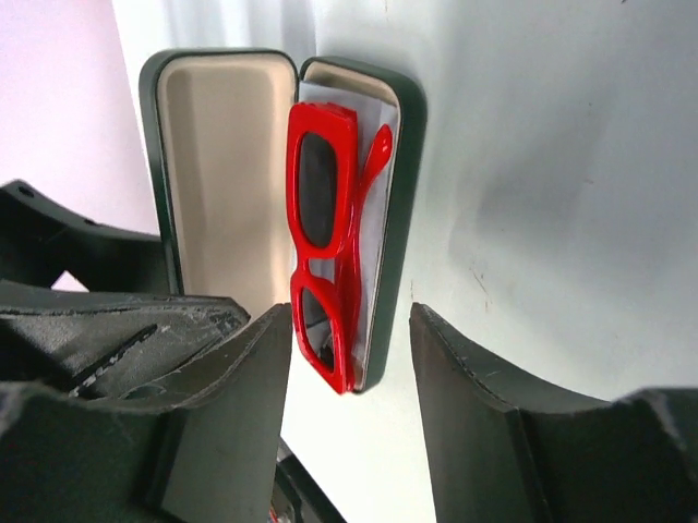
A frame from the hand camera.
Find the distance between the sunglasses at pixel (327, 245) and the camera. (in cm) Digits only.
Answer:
17.8
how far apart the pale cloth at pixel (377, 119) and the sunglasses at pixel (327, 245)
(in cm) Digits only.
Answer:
5.4
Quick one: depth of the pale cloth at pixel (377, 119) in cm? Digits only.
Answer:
15.7
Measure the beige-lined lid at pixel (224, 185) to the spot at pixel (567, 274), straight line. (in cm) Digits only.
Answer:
14.5
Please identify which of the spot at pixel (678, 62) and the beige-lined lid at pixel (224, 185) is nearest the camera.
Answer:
spot at pixel (678, 62)
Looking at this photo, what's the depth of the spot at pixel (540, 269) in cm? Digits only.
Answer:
13.4
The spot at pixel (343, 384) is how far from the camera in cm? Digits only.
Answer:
21.2
